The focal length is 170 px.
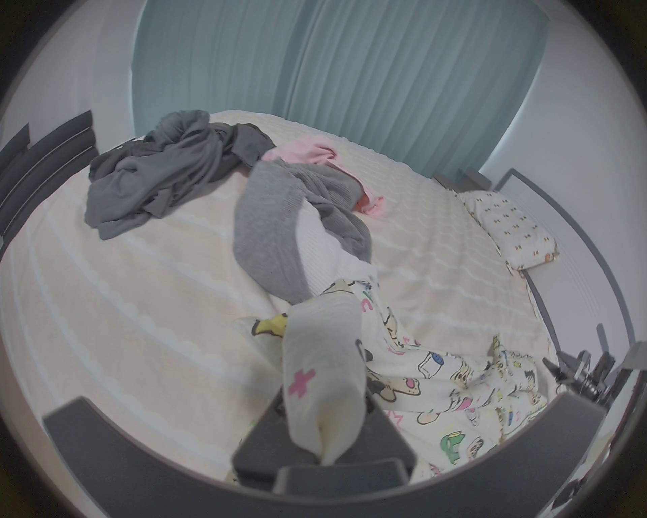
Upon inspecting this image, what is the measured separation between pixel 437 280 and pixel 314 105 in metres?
1.354

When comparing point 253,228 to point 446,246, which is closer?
point 253,228

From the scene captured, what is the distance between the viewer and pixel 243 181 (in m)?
0.313

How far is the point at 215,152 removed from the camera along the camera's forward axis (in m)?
0.248

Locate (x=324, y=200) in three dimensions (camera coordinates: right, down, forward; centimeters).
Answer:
(0.3, -7.8, 22.7)

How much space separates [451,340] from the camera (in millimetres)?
217

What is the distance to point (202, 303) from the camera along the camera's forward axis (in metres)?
0.161

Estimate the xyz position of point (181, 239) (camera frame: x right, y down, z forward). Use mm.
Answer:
(-191, -26, 197)

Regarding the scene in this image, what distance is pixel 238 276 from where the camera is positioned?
19.1cm

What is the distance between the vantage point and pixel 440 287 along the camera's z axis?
11.49 inches

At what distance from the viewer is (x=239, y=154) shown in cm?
28.3

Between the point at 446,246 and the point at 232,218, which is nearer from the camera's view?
the point at 232,218

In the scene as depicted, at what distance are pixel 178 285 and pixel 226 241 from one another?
84 mm

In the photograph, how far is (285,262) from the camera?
0.522 feet

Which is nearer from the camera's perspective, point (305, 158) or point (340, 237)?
point (340, 237)

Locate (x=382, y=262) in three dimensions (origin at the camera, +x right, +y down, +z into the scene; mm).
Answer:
(100, 6, 283)

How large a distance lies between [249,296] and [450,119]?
169.8 centimetres

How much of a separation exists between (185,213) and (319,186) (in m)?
0.218

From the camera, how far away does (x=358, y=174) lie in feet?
1.752

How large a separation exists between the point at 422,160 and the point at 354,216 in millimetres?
1452

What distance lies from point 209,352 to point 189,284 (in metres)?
0.081

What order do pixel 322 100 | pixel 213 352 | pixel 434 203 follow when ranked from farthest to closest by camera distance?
pixel 322 100 > pixel 434 203 > pixel 213 352

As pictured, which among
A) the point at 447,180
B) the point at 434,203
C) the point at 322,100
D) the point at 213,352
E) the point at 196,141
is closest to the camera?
the point at 213,352
